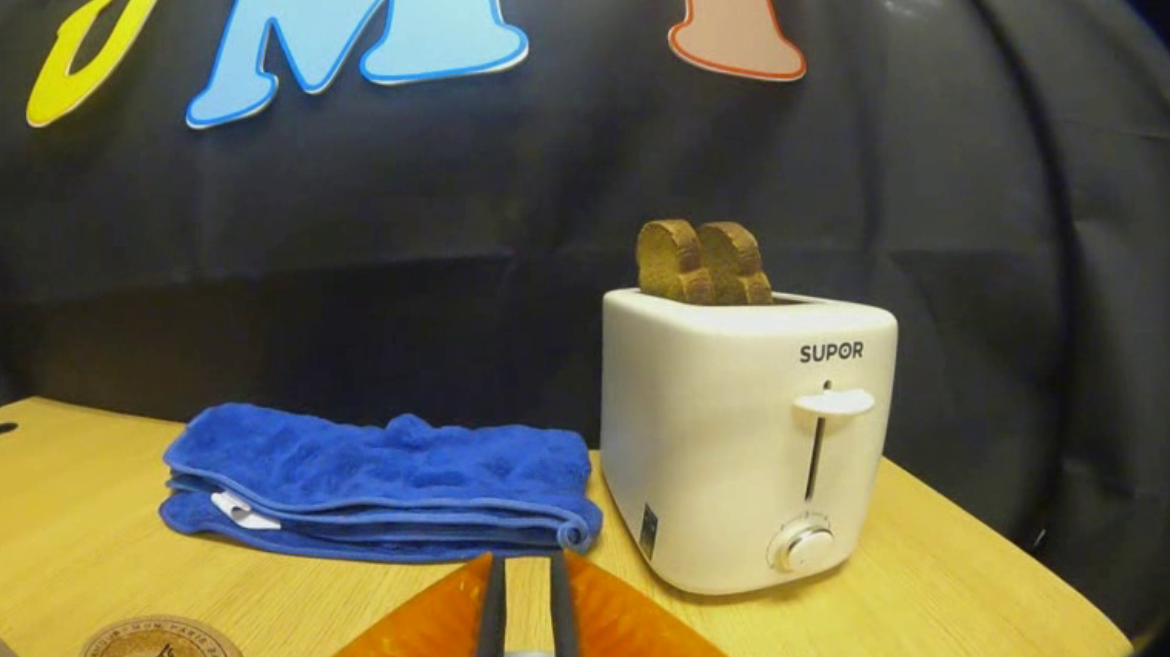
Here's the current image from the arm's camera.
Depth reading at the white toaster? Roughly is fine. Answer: approx. 19 centimeters
